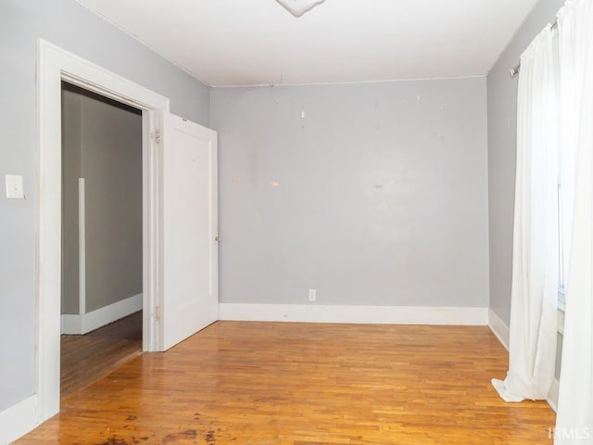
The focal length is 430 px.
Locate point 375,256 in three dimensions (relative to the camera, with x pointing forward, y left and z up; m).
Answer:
(4.62, -0.84, -0.36)

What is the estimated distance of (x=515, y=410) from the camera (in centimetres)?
257

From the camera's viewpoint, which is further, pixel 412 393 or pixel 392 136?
pixel 392 136

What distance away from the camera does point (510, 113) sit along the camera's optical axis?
3564 mm

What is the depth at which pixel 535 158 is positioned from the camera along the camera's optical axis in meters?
2.63

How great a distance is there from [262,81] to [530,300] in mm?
3322

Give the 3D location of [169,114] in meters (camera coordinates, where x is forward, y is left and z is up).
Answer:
(3.76, 1.10, 0.93)

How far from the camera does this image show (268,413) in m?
2.58

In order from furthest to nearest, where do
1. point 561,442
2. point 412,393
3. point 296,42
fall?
point 296,42 → point 412,393 → point 561,442

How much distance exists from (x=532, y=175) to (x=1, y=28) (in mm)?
3059

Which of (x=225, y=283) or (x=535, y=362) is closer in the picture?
(x=535, y=362)

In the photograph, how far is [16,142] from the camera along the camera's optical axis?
7.55 feet

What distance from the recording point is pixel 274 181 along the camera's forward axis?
15.7 ft

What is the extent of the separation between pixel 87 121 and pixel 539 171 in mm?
4169

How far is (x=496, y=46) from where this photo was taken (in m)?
3.63

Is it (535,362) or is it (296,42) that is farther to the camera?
(296,42)

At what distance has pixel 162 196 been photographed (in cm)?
368

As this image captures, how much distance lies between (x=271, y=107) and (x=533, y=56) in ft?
8.95

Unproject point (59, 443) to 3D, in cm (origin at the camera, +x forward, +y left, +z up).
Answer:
(227, 124, -115)

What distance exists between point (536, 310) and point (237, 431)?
6.06 ft

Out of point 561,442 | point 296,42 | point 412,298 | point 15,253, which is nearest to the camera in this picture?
point 561,442

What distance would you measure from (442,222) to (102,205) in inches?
145

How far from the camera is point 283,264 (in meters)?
4.76
